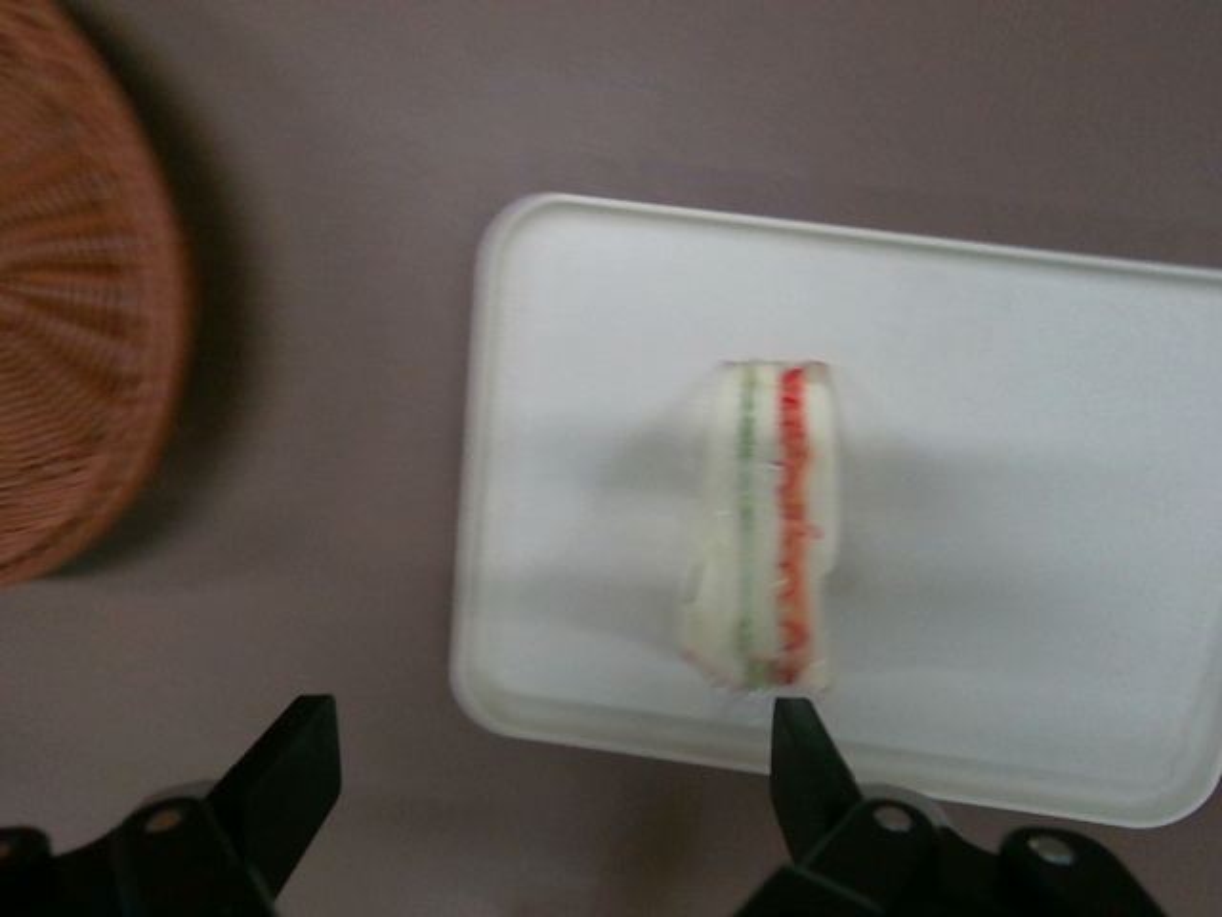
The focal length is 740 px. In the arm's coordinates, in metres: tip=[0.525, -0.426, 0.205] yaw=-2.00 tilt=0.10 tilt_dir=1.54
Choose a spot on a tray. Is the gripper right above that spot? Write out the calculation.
Tray: at (1032, 363)
Spot straight below the gripper: (625, 493)
Gap right in the picture ≈ 0.182 m
Gap up in the picture ≈ 0.061 m
Picture right, in the arm's axes = (cos(yaw), sin(yaw)) = (cos(-2.00), sin(-2.00)) = (-0.416, -0.909)
Picture up, in the arm's axes = (-sin(yaw), cos(yaw)) = (0.909, -0.416)
Move = gap right × picture right + gap up × picture up = 0.182 × (-0.416, -0.909) + 0.061 × (0.909, -0.416) = (-0.020, -0.191) m
Goal = tip + move = (0.525, -0.426) + (-0.020, -0.191) = (0.505, -0.617) m
Length of the move = √((-0.020)² + (-0.191)²) = 0.192 m
Lined up (within 0.02 m)? 0.192 ≥ 0.02, so no
